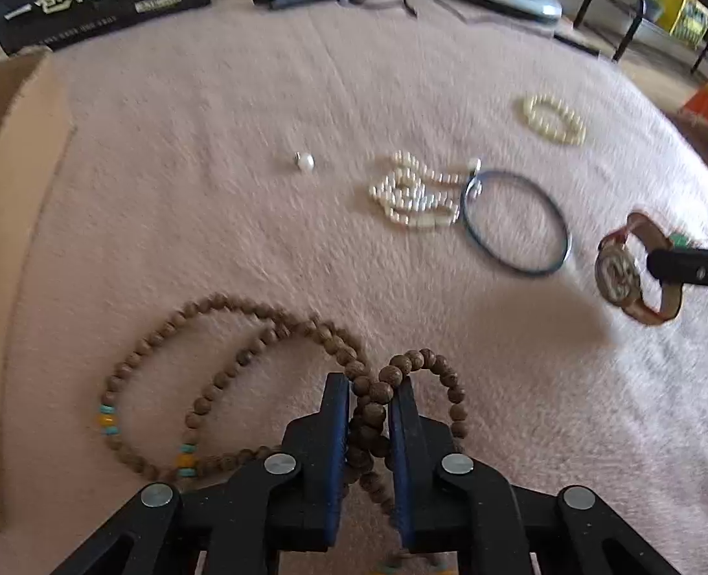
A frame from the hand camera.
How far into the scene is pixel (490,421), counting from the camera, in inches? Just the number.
5.9
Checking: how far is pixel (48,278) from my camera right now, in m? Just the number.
0.154
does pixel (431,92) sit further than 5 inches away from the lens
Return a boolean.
True
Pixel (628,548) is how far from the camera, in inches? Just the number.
1.8
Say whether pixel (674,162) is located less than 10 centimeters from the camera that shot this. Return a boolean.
False
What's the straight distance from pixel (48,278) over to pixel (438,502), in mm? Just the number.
192
